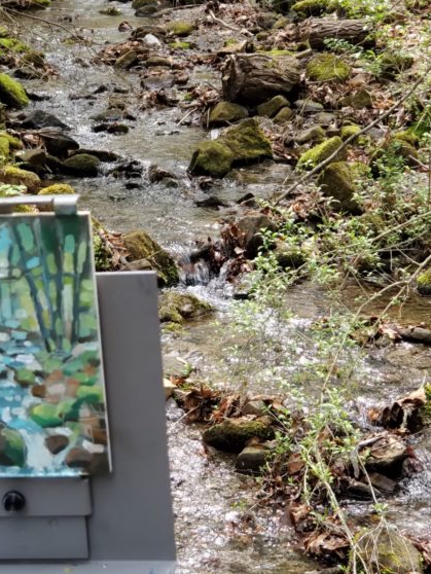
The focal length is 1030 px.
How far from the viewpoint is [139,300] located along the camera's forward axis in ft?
6.64

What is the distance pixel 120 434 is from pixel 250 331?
467 cm

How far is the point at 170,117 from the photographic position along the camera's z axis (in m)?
13.0

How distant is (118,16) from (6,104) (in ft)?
14.5

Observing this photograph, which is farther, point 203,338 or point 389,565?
point 203,338

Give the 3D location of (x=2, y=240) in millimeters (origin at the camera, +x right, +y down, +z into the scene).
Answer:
(-419, -92, 2013)

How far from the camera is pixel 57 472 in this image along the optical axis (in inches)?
81.9

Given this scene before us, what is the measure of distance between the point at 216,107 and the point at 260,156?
1437mm

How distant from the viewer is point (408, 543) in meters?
5.35

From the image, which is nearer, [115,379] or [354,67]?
[115,379]

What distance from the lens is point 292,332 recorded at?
7.42m

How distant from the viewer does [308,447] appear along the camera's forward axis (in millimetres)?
5879

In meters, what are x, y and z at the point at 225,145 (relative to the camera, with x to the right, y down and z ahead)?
(0.11, -1.56, 11.40)

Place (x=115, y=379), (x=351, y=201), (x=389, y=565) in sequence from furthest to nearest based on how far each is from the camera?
(x=351, y=201) > (x=389, y=565) > (x=115, y=379)

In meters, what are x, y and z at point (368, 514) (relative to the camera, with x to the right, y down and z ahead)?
(0.85, 1.27, 5.79)

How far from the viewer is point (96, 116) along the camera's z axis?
13.0m

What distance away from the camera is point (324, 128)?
11.6 m

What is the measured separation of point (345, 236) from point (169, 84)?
21.8 ft

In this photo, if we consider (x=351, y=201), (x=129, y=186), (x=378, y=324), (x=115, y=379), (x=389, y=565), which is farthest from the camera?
(x=129, y=186)

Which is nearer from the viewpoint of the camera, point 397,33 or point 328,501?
point 328,501

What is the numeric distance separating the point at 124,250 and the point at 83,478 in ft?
22.3

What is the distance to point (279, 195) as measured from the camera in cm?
860

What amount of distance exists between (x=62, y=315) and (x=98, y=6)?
50.8ft
